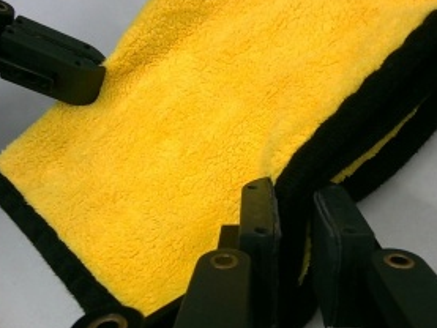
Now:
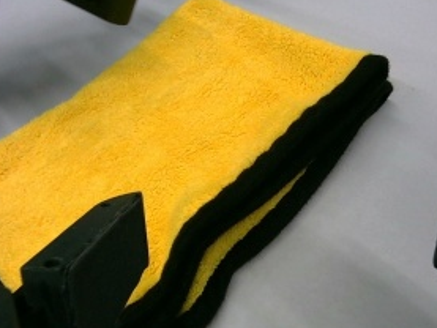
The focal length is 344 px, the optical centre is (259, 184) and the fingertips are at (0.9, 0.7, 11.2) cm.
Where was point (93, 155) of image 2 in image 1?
[159, 116]
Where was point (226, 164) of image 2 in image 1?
[318, 97]
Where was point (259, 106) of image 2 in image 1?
[353, 28]
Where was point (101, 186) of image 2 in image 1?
[175, 151]
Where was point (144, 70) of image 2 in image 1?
[196, 4]
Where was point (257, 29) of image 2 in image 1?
out of view
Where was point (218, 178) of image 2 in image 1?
[310, 114]
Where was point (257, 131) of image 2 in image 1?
[356, 54]
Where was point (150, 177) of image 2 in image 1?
[230, 132]
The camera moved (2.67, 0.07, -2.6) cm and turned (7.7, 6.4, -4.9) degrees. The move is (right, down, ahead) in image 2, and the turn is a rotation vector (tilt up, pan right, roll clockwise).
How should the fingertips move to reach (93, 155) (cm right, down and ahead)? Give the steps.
Same point in image 1: (159, 116)
Lens distortion: small
With the camera's turn undone = (159, 116) rotated by (-7.7, -6.4, 4.9) degrees = (123, 151)
Parallax in x = 123 - 93 = 30 px
Pixels from centre = 123 - 259 = -136 px
Depth = (focal length · move right - pixels from centre · move ahead) / parallax = (344 · 2.67 - (-136) · (-2.6)) / 30 = (918.48 - 353.6) / 30 = 564.88 / 30 = 18.8 cm
Right of the camera = (x - centre x) · depth / focal length = (93 - 259) · 18.8 / 344 = -9.1 cm
Down from the camera = (y - centre y) · depth / focal length = (155 - 184) · 18.8 / 344 = -1.6 cm
From the fingertips = (right, down, depth) - fingertips = (-9.1, -1.6, 18.8) - (0.9, 0.7, 11.2) = (-10.0, -2.3, 7.6) cm
Between the fingers? no
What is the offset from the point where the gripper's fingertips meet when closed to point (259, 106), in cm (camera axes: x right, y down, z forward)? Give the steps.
Same point in image 1: (353, 28)
Lens distortion: small
With the camera's turn undone = (353, 28) rotated by (-7.7, -6.4, 4.9) degrees = (319, 90)
Parallax in x = 319 - 259 = 60 px
Pixels from centre = 319 - 259 = 60 px
Depth = (focal length · move right - pixels from centre · move ahead) / parallax = (344 · 2.67 - 60 · (-2.6)) / 60 = (918.48 - (-156)) / 60 = 1074.48 / 60 = 17.9 cm
Right of the camera = (x - centre x) · depth / focal length = (259 - 259) · 17.9 / 344 = 0.0 cm
Down from the camera = (y - centre y) · depth / focal length = (106 - 184) · 17.9 / 344 = -4.1 cm
From the fingertips = (right, down, depth) - fingertips = (0.0, -4.1, 17.9) - (0.9, 0.7, 11.2) = (-0.9, -4.8, 6.7) cm
Between the fingers? no
